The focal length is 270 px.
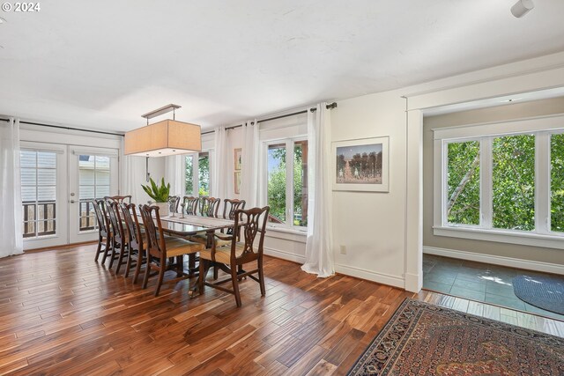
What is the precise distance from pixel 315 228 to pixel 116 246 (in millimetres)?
3132

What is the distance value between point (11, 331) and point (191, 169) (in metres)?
4.32

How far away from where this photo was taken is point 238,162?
5234mm

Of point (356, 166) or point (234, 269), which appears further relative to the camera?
point (356, 166)

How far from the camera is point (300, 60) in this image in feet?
8.38

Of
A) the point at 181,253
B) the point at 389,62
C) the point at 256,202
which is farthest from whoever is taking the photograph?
the point at 256,202

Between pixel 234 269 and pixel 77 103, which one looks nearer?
pixel 234 269

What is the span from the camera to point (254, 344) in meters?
2.13

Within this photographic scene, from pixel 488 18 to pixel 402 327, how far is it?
2495 millimetres

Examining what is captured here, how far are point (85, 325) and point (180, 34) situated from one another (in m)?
2.60

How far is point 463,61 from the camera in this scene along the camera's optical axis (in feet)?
8.34

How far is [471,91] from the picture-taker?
110 inches

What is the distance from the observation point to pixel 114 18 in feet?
6.23

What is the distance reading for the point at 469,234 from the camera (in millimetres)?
4375

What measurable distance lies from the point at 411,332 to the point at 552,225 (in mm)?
3212

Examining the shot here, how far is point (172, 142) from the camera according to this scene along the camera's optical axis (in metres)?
3.40

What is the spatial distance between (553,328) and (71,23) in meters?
4.58

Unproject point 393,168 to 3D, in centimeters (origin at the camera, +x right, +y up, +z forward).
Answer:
(138, 24, 334)

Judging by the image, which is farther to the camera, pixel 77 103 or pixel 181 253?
pixel 77 103

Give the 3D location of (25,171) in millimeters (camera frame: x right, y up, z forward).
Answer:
(-4740, 310, 4992)

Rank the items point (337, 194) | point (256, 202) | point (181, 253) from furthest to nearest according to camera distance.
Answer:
point (256, 202)
point (337, 194)
point (181, 253)

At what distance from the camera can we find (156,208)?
2.82 meters

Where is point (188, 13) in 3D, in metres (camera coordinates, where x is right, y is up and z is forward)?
(-0.65, 1.20, 1.86)
